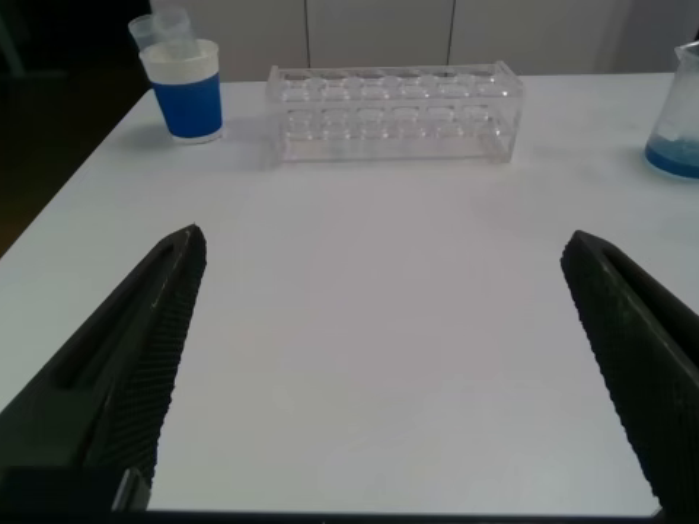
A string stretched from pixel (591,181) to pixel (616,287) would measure 39.0 centimeters.
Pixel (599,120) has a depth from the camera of 53.9 centimeters.
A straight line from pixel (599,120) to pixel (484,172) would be 19.4 centimeters long.
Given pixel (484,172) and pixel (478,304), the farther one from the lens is pixel (484,172).
